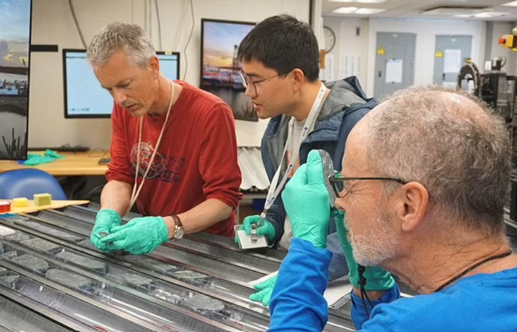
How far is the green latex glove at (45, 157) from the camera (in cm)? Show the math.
Edge pixels: (22, 164), (63, 155)
Real size ≈ 27.9 cm
Apparent size = √((63 − 22)² + (164 − 155)²) = 42 px
Focal length ≈ 500 px
Depth = focal length × real size / apparent size = 500 × 27.9 / 42 = 332.1 cm
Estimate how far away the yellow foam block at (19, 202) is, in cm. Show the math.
Edge pixels: (11, 203), (28, 201)
Real size ≈ 7.0 cm
Apparent size = √((28 − 11)² + (203 − 201)²) = 17 px
Depth = focal length × real size / apparent size = 500 × 7.0 / 17 = 205.9 cm
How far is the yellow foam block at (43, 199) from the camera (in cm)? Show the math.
Edge pixels: (33, 199), (51, 199)
Real size ≈ 7.4 cm
Apparent size = 51 − 33 = 18 px
Depth = focal length × real size / apparent size = 500 × 7.4 / 18 = 205.6 cm
